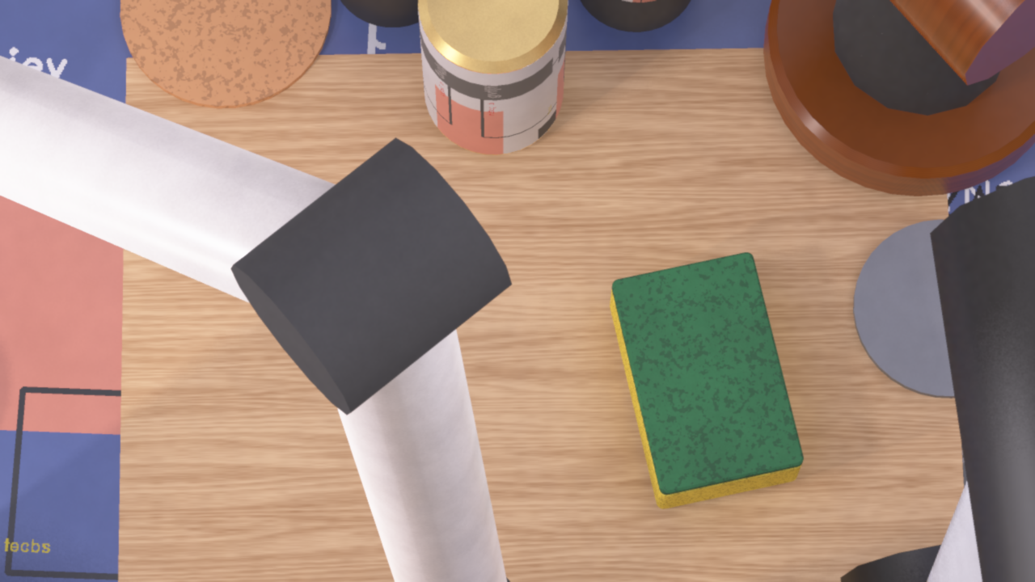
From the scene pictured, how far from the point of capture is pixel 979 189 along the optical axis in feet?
5.075

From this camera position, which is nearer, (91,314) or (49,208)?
(49,208)

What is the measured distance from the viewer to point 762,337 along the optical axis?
58.58 inches

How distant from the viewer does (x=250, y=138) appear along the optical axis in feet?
5.093

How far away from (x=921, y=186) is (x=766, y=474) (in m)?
0.159

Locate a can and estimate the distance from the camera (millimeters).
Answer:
(493, 69), 1436 millimeters

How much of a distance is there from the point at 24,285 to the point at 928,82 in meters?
0.429

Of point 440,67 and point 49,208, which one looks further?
point 440,67

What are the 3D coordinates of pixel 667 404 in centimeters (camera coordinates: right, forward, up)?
(6.8, 147.9, -5.1)

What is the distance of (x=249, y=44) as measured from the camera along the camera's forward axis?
1561 mm

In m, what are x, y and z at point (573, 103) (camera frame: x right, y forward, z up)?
(0.027, 1.558, 0.089)

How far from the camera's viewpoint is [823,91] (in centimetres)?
152.3

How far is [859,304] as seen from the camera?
5.008 feet

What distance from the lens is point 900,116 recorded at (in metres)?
1.519

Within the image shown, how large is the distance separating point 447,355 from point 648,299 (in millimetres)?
553

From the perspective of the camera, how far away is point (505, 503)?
4.935 ft

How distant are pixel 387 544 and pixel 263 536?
37.9 cm
